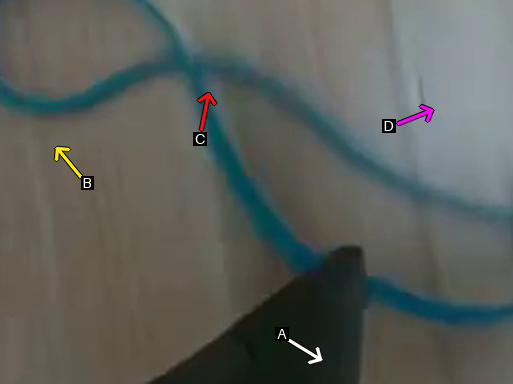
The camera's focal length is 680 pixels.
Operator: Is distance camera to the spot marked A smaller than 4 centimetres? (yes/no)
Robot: No.
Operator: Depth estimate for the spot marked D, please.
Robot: Around 11.1 centimetres.
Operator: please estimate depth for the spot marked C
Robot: 11.2 centimetres, roughly.
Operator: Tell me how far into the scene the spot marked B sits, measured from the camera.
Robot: Approximately 11.3 centimetres.
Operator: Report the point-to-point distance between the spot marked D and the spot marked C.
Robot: Close to 3.7 centimetres.
